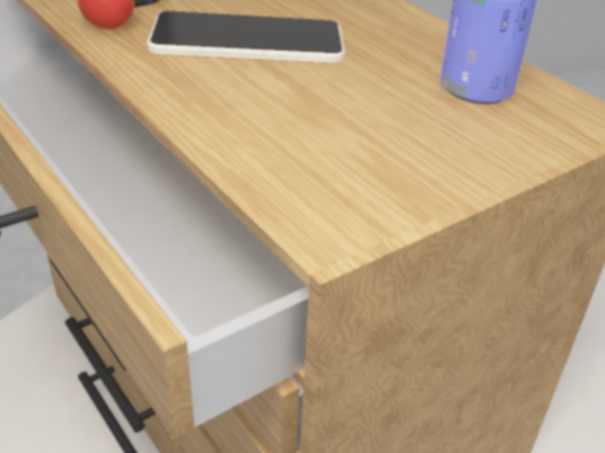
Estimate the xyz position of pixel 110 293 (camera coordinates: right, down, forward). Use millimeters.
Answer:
(-100, 35, 386)

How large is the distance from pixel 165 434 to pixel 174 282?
11.09 inches

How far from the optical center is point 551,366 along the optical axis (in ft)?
2.118

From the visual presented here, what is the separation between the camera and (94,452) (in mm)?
767

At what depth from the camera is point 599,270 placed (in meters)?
0.589

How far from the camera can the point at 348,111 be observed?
507mm

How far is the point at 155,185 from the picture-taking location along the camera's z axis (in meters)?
0.561

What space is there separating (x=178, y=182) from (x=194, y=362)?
234 millimetres

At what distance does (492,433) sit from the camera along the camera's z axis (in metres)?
0.645

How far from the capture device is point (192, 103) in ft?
1.659

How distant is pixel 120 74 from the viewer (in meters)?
0.535

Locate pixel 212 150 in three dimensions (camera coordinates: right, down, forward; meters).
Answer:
(-0.056, -0.048, 0.457)

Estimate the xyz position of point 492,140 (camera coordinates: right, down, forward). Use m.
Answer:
(0.134, -0.061, 0.484)

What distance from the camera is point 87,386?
30.28 inches
